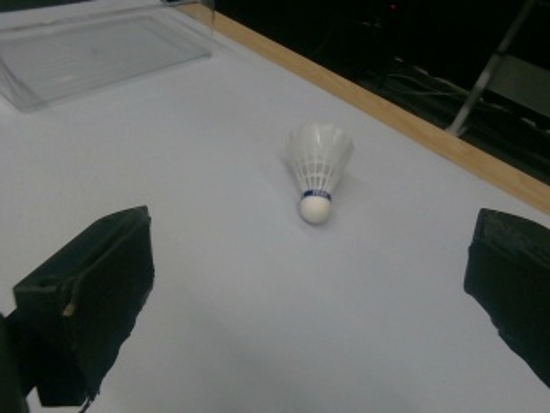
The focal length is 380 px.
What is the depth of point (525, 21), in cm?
148.9
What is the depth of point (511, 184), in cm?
44.3
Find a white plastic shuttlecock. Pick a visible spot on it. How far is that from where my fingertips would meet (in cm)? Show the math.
Where the fingertips would meet: pixel (300, 228), depth ≈ 11.2 cm
White plastic shuttlecock: pixel (318, 143), depth ≈ 31.8 cm
Ahead = object depth - fingertip depth = 31.8 - 11.2 = 20.6 cm
Right of the fingertips ≈ 3.2 cm
Down from the fingertips ≈ -5.9 cm
Distance = sqrt(ahead^2 + right^2 + down^2) = sqrt(20.6^2 + 3.2^2 + (-5.9)^2) = 21.7 cm
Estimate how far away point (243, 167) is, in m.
0.355
